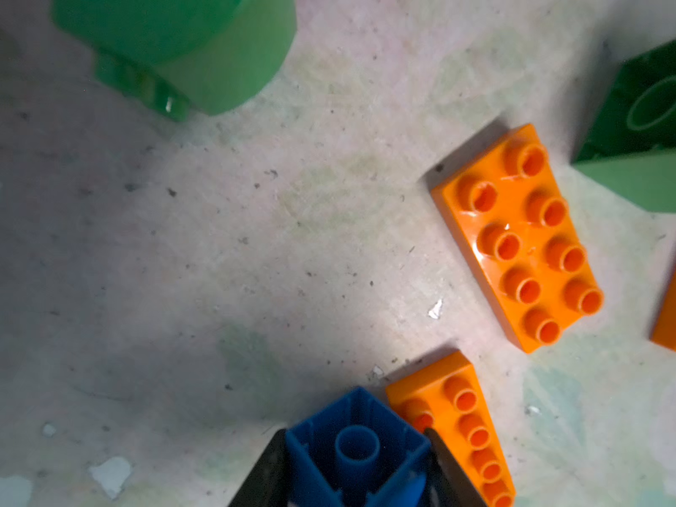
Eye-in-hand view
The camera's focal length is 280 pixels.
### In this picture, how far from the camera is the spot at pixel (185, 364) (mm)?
96 mm

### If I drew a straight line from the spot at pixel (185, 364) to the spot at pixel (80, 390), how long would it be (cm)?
3.4 cm

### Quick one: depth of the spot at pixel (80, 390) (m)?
0.095 m

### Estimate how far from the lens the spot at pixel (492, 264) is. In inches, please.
3.5 in

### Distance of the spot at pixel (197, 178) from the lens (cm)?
8.6 cm

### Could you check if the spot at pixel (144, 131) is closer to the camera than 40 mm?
no

